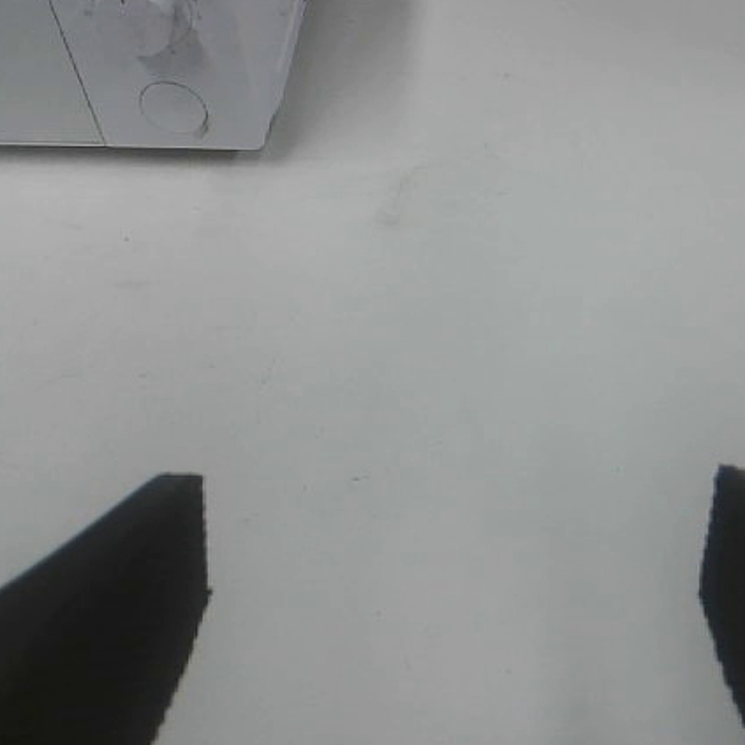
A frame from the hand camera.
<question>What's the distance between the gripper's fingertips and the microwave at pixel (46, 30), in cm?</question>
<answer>43.5cm.</answer>
